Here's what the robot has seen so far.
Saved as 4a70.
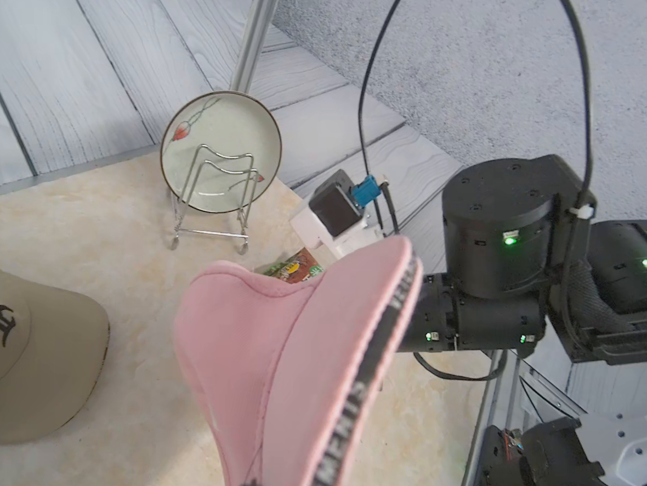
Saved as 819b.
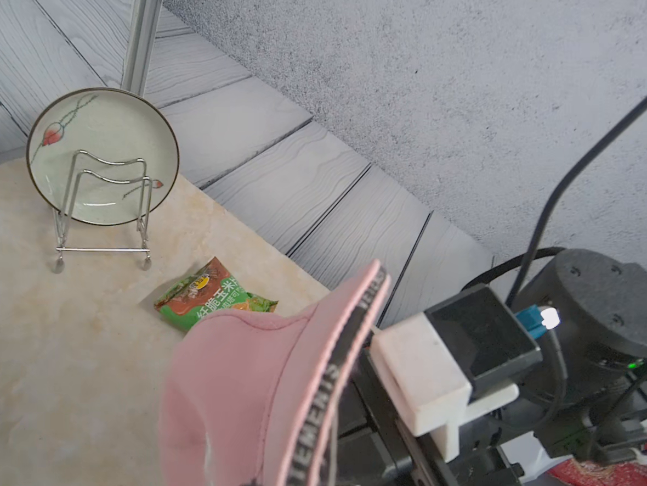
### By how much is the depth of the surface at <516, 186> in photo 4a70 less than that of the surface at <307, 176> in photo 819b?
45.4 cm

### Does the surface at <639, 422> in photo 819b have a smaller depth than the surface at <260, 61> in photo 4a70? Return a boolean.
true

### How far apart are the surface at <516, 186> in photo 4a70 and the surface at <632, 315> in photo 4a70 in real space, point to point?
about 10.3 cm

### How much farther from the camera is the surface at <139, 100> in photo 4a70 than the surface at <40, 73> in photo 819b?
9.4 cm

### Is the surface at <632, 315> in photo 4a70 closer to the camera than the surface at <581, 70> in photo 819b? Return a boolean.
true

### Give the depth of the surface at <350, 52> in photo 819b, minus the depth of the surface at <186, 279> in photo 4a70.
11.8 cm

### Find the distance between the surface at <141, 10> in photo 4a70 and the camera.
about 52.7 cm

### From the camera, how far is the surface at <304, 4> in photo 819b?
about 59.9 cm

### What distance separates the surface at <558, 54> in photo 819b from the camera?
about 56.2 cm

